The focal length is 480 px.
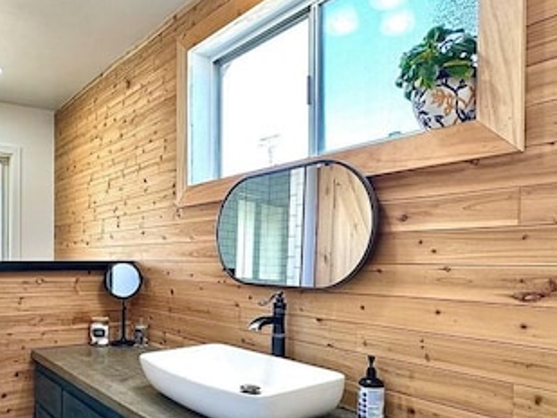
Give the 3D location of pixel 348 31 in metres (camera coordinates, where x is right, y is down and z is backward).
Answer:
(0.21, -0.59, -1.84)

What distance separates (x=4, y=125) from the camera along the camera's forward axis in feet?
11.3

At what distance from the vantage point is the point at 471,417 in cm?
126

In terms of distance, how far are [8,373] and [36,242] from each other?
1770 millimetres

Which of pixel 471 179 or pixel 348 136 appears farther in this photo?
pixel 348 136

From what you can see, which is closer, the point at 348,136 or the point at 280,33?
the point at 348,136

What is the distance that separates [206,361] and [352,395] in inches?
21.0

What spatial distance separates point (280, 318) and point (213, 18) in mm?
1322

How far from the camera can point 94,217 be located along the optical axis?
3.09 meters

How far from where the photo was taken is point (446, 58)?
55.7 inches

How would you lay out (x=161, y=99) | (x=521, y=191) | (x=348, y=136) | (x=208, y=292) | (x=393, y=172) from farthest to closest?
(x=161, y=99)
(x=208, y=292)
(x=348, y=136)
(x=393, y=172)
(x=521, y=191)

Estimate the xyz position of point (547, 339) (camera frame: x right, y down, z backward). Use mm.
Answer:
(567, 298, -1181)

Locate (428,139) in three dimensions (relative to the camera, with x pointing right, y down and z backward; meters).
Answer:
(0.37, -0.17, -1.41)

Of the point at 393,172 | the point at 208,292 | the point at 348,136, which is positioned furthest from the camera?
the point at 208,292

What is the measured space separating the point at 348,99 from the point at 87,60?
72.1 inches

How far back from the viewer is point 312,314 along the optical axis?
5.45ft

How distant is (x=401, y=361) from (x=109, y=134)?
90.0 inches

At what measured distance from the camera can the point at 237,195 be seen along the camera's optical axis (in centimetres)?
197

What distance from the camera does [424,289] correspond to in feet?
4.58

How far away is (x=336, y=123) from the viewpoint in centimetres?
181

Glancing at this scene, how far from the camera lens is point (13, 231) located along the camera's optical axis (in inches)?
135

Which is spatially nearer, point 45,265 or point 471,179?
point 471,179

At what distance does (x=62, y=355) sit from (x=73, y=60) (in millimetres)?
1813
